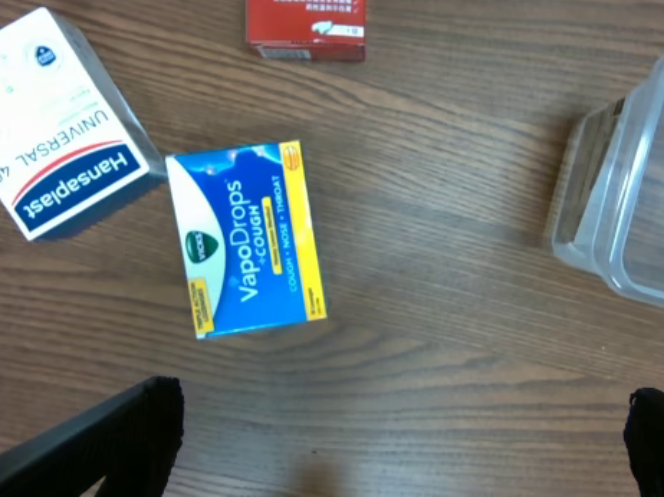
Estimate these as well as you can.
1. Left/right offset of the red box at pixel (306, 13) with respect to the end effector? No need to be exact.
About 6 cm left, I think.
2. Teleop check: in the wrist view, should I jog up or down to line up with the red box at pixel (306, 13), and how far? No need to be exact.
Move 7 cm up.
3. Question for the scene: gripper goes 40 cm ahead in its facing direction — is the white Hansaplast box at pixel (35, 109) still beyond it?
no
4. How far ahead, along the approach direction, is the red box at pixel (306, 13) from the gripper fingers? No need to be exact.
The red box at pixel (306, 13): 24 cm.
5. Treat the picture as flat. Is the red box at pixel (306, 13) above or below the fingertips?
In the picture, the red box at pixel (306, 13) is above the fingertips.
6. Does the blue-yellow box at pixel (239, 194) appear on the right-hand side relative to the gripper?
no
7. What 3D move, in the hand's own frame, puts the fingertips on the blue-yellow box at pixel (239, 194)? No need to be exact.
It's 10 cm left, 3 cm down and 19 cm forward in the gripper's frame.
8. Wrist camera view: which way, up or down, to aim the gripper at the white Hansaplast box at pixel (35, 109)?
In the picture, up.
